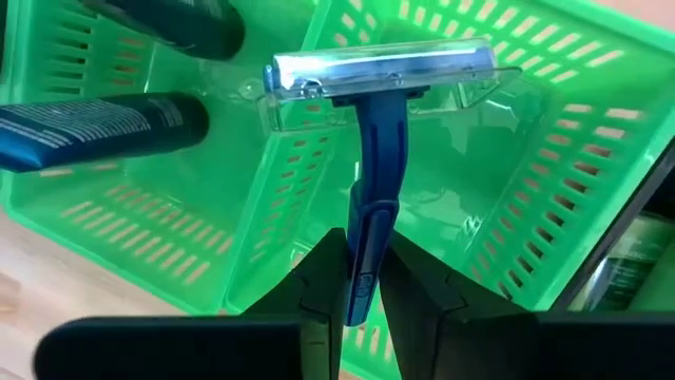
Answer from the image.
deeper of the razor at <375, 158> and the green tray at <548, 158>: The green tray
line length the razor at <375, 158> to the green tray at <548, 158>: 5 inches
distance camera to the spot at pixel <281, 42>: 7 inches
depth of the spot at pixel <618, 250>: 5 inches
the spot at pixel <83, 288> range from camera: 9 inches
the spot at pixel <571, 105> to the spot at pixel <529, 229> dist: 2 inches
